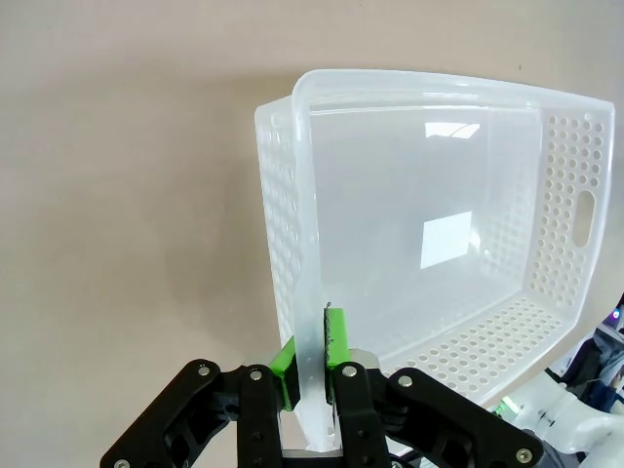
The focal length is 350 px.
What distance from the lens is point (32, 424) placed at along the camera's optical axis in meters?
0.18

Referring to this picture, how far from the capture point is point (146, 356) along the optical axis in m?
0.20

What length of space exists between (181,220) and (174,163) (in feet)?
0.10

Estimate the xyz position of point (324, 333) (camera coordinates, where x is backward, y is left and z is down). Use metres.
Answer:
(-0.131, -0.005, 0.036)

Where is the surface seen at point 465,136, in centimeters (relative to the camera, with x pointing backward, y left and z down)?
(-23.3, -11.2, -7.5)

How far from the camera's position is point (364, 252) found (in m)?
0.23

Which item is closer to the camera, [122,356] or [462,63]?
[122,356]

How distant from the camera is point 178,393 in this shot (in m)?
0.09

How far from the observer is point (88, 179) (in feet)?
0.52

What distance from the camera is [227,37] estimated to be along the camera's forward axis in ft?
0.53

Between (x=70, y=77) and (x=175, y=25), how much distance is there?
0.06 metres

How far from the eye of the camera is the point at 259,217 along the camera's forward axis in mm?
201

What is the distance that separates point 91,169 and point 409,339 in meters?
0.26

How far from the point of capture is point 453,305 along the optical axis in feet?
0.94

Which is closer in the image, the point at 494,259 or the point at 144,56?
the point at 144,56

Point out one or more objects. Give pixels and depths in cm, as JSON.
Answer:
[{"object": "small white rectangular label", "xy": [448, 241], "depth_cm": 25.9}, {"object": "basket", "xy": [570, 283], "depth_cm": 26.5}]

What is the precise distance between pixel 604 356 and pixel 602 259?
2.29 m
